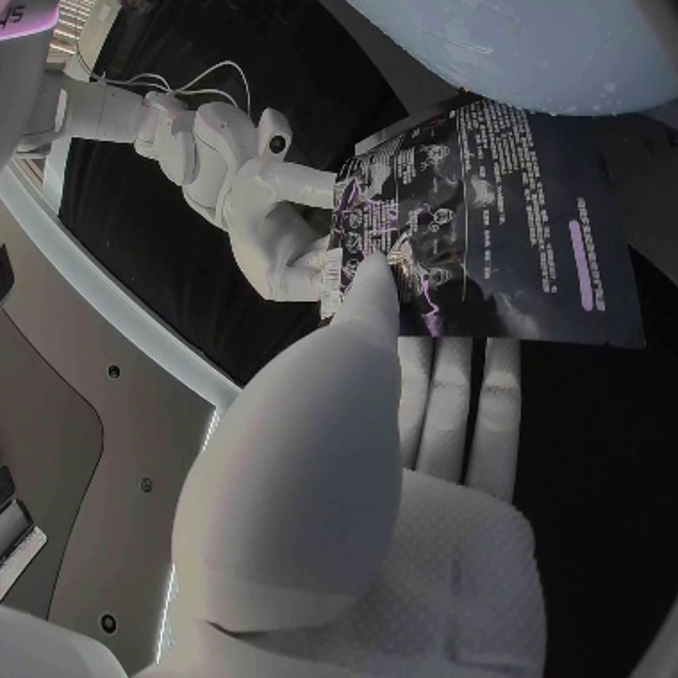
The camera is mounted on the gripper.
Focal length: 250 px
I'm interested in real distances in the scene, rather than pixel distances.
Work out how far the point at (307, 107) is from the point at (156, 288). -> I get 122.8 centimetres.
What is the distance between the point at (182, 268) and the point at (118, 190), measured point to point? -> It's about 55.8 centimetres.
Looking at this photo, what's the depth of the point at (156, 288)? -> Around 124.2 centimetres.
Are the camera and the point at (307, 107) more than 60 centimetres apart? -> Yes
Is the point at (182, 268) nearer the camera than the point at (145, 181) is? -> No
From this vantage point, how far off is the point at (143, 222)? -> Around 102.0 centimetres.
Find the distance between the point at (145, 181) and the point at (143, 222). -> I'd say 20.1 centimetres.
Estimate how far from the lens the point at (118, 190) is. -> Close to 89.7 centimetres.
